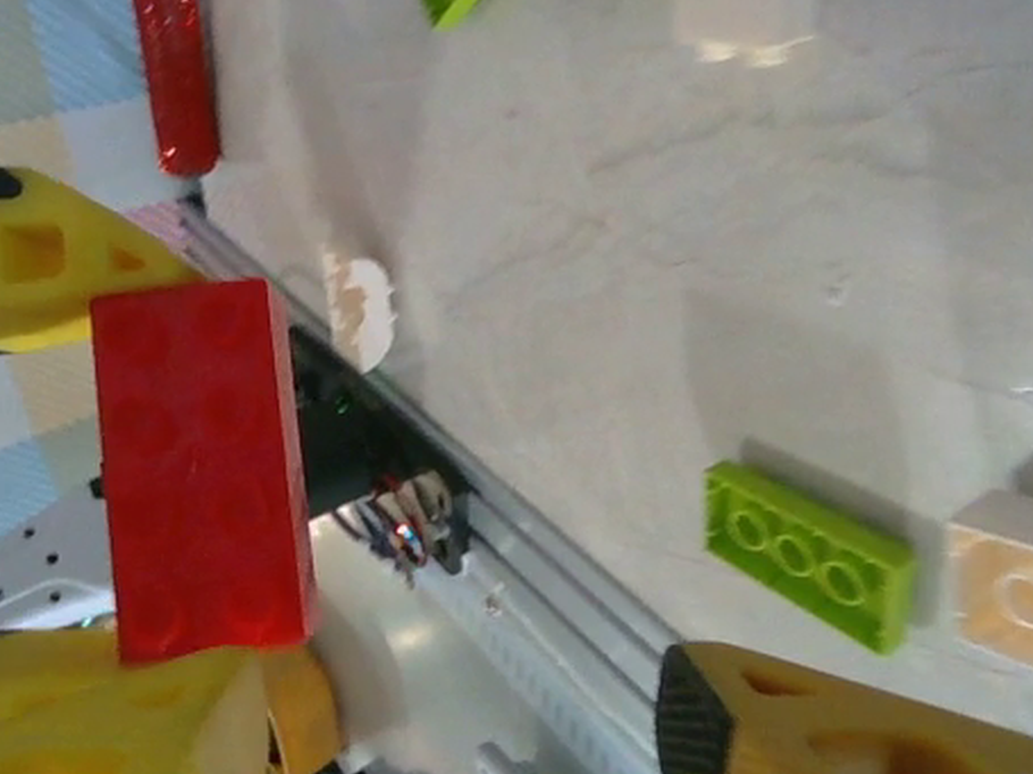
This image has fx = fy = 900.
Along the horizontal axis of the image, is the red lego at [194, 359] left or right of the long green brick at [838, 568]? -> left
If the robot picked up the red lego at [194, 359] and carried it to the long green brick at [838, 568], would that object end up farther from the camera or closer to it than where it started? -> farther
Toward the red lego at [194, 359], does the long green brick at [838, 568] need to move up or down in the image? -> up
